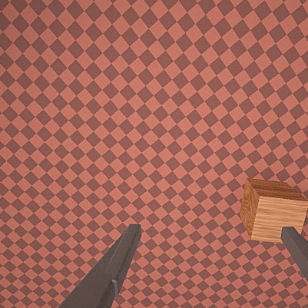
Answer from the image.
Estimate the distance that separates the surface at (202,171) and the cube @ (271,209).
3.5 inches
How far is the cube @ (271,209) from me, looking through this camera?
7.1 inches
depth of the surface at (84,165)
10.5 inches
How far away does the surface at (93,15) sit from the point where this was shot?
8.6 inches
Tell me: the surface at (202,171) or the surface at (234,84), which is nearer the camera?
The surface at (234,84)
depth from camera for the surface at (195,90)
8.5 inches
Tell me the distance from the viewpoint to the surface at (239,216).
9.6 inches
